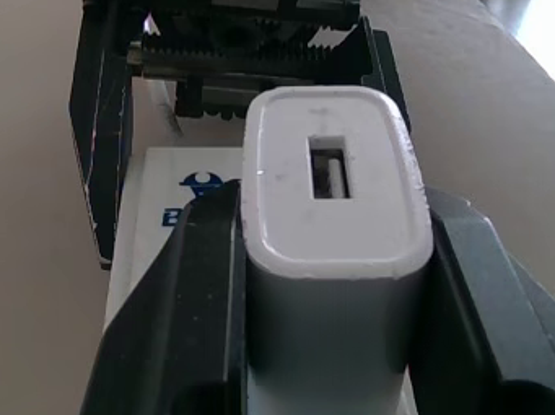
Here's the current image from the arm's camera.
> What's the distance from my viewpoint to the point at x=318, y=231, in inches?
About 3.0 in from the camera.
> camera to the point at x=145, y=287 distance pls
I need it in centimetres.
It's roughly 7.1 cm from the lens.
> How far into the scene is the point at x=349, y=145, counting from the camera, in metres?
It's about 0.087 m away.
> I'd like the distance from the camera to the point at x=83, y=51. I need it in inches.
Looks like 6.5 in.
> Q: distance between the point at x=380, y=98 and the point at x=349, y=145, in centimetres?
Estimated: 1.2 cm.
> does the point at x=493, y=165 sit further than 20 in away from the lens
No.
